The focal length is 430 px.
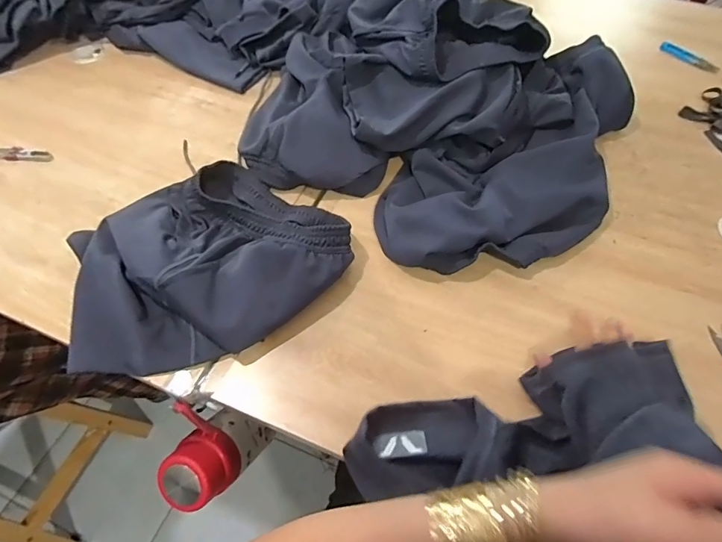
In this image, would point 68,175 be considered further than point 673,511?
Yes

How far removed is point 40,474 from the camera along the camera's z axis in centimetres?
119.6

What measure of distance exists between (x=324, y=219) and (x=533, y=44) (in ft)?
1.49

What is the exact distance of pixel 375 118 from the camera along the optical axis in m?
0.67

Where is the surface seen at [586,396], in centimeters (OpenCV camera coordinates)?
(23.0, 12.7, 42.5)

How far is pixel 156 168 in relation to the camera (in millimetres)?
688

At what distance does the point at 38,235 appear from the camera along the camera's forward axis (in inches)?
24.70

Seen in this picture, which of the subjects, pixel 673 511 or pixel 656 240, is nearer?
pixel 673 511

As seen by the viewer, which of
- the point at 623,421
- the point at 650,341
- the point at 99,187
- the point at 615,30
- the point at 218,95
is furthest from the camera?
the point at 615,30

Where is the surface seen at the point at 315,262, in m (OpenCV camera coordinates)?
(-0.057, -0.011, 0.534)

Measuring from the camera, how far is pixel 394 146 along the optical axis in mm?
630

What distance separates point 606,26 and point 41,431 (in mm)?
1789

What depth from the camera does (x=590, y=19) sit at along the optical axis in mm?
908

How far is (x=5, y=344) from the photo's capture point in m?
0.68

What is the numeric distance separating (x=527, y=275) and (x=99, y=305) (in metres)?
0.54

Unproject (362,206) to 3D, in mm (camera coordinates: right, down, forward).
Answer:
(4, -96, 633)

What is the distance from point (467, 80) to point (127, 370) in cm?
61.2

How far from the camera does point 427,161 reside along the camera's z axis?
63.8 centimetres

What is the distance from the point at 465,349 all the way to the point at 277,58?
2.107 feet

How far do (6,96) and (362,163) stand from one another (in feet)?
2.23

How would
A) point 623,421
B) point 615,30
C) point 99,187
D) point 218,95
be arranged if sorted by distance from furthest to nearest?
point 615,30, point 218,95, point 99,187, point 623,421

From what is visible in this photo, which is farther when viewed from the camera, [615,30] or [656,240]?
[615,30]

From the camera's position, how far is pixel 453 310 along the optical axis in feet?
1.78
